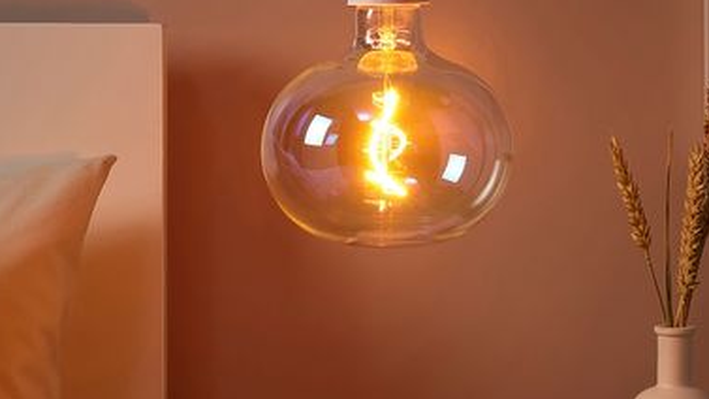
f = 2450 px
the point at (108, 34) distance from the bulb glass envelope @ (386, 142): 0.32 m
further back: the point at (108, 34) or the bulb glass envelope @ (386, 142): The point at (108, 34)
estimated 3D distance, the point at (322, 174) to the point at (409, 155): 0.05 m
depth to the point at (409, 155): 1.46 m
estimated depth of the point at (298, 44): 1.77 m
the point at (322, 174) observed depth: 1.48 m
